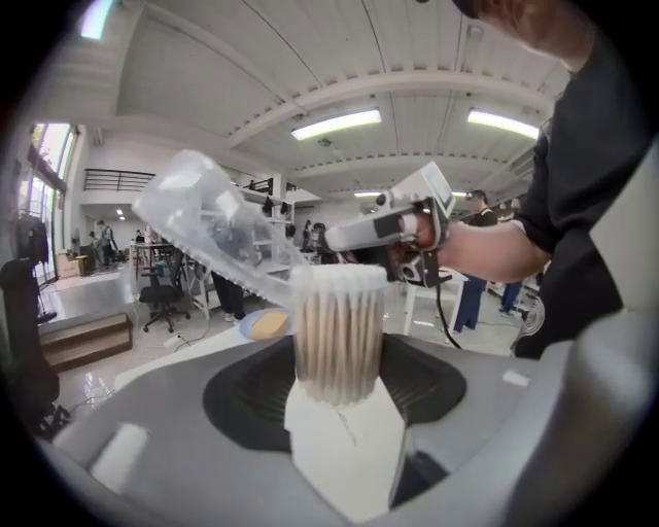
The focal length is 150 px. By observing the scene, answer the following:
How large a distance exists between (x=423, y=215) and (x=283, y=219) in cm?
346.0

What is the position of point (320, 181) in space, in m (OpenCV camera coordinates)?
(-0.358, -2.501, 4.516)

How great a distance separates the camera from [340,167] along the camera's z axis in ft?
10.856

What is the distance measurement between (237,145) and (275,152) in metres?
0.796

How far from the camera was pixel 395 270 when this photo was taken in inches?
8.33

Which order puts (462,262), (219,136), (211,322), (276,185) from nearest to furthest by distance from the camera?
1. (462,262)
2. (211,322)
3. (219,136)
4. (276,185)

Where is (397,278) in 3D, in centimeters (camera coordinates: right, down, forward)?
(9.6, 2.5, 21.5)

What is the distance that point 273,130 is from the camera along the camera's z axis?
6.607 feet

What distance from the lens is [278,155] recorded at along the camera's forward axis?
2.913 m

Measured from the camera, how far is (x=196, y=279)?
6.433ft

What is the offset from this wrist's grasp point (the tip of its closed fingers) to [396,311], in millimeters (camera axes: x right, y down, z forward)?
(1054, 769, 2258)

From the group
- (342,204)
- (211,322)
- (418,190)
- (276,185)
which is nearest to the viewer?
(418,190)

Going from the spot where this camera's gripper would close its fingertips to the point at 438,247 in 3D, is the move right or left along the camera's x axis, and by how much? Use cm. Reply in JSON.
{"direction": "right", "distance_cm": 13.0}

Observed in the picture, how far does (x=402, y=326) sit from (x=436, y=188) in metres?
2.169

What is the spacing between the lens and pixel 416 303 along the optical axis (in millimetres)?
2671

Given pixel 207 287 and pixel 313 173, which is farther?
pixel 313 173

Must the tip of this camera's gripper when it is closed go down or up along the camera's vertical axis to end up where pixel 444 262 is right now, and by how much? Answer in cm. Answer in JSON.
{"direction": "up", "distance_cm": 5.1}

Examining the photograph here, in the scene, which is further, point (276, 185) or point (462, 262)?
point (276, 185)

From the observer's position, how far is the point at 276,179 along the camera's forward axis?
3.486m

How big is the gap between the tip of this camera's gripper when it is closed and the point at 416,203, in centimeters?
15.4

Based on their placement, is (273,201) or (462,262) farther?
(273,201)

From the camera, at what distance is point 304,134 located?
175.9 centimetres

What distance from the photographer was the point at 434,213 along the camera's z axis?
151 mm

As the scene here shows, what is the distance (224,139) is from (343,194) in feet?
13.475

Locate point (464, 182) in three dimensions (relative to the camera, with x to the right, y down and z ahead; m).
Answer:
(3.611, -2.150, 3.168)

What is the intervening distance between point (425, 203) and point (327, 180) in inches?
194.89

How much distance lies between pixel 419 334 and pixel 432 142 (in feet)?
10.159
